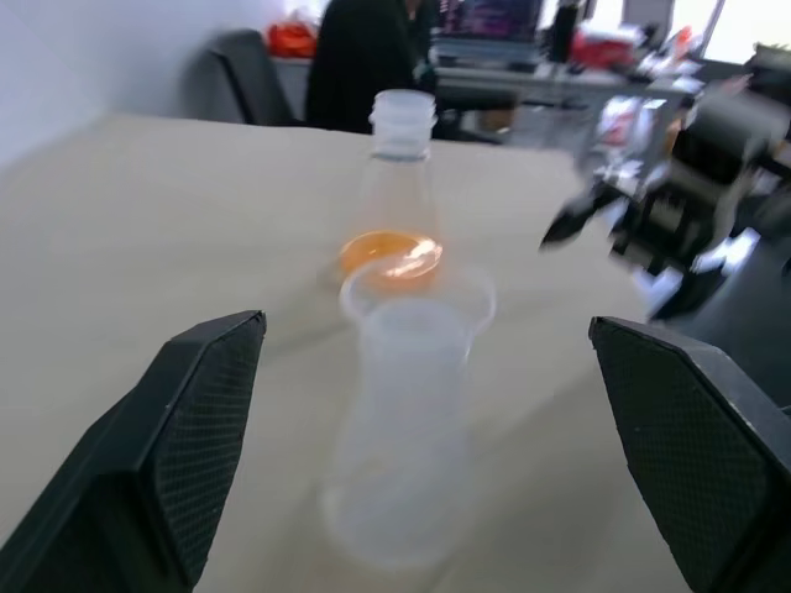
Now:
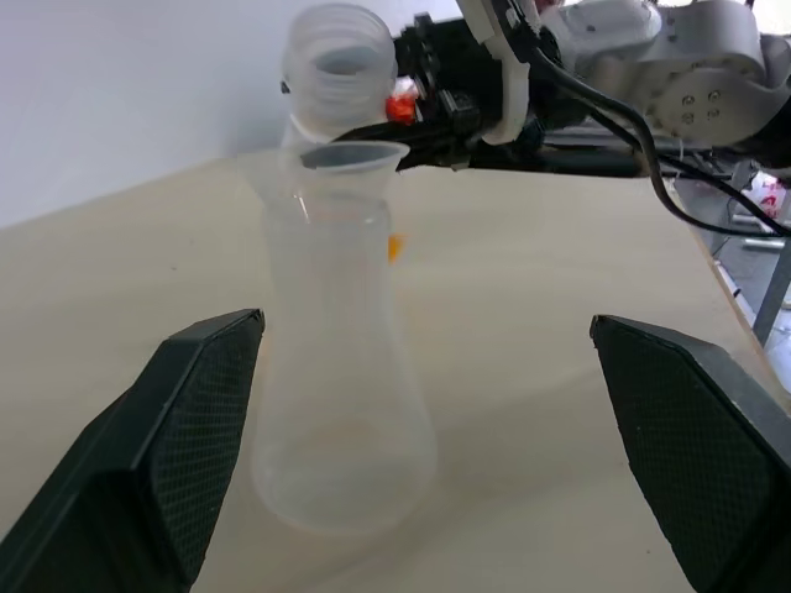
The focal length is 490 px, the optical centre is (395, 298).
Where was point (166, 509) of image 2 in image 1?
on the gripper
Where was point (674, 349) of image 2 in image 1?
on the gripper
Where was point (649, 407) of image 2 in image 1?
on the gripper
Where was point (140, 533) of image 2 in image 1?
on the gripper
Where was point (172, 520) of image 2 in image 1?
on the gripper
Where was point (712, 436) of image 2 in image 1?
on the gripper
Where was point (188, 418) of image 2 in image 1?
on the gripper
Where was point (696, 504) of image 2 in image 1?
on the gripper
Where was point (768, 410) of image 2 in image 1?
on the gripper
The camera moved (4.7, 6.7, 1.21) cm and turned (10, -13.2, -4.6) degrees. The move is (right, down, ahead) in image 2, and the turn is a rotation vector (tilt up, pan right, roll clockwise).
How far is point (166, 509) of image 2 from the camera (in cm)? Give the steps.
In image 1: it moves with the camera, so can't triangulate
Depth by eye ≈ 6.0 cm
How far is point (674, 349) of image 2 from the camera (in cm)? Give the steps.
In image 1: it moves with the camera, so can't triangulate
Depth by eye ≈ 7.5 cm
